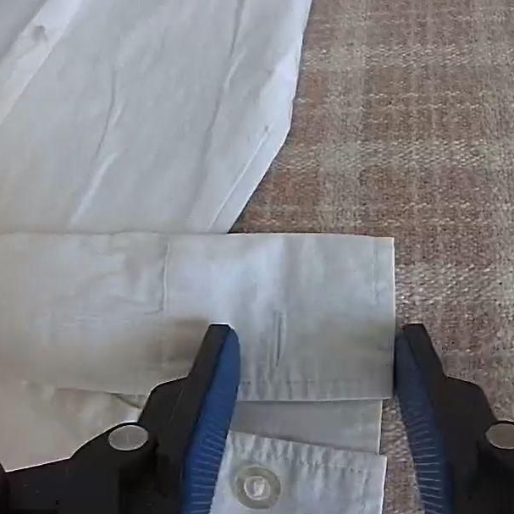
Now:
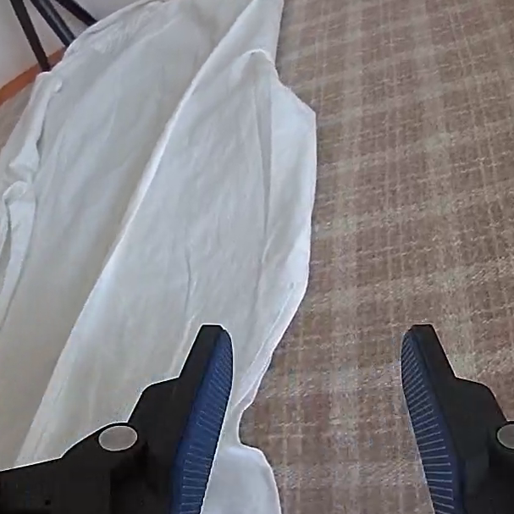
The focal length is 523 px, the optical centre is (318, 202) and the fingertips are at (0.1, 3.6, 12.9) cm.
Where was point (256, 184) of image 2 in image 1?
out of view
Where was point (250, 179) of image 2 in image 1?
out of view
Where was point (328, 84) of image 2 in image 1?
out of view
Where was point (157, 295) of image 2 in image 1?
[62, 126]
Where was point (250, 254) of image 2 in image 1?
[206, 77]
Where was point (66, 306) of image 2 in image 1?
out of view
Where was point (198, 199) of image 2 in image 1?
[140, 3]
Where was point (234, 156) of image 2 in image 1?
out of view
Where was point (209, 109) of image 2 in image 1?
out of view
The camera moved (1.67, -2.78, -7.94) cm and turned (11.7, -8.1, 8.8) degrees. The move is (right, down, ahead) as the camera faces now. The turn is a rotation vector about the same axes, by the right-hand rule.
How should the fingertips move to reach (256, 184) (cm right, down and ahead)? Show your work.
In image 1: out of view, so can't triangulate
Estimated depth ~ 27.9 cm
Right of the camera = (x - centre x) * depth / focal length = (256 - 318) * 27.9 / 523 = -3.3 cm
Down from the camera = (y - centre y) * depth / focal length = (184 - 202) * 27.9 / 523 = -1.0 cm
From the fingertips = (right, down, depth) - fingertips = (-3.3, -1.0, 27.9) - (0.1, 3.6, 12.9) = (-3.4, -4.6, 15.0) cm
If I closed now, would that point be between the fingertips? no
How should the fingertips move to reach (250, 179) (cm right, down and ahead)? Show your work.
In image 1: out of view, so can't triangulate
Estimated depth ~ 28.2 cm
Right of the camera = (x - centre x) * depth / focal length = (250 - 318) * 28.2 / 523 = -3.7 cm
Down from the camera = (y - centre y) * depth / focal length = (179 - 202) * 28.2 / 523 = -1.2 cm
From the fingertips = (right, down, depth) - fingertips = (-3.7, -1.2, 28.2) - (0.1, 3.6, 12.9) = (-3.8, -4.8, 15.3) cm
If I closed now, would that point be between the fingertips? no
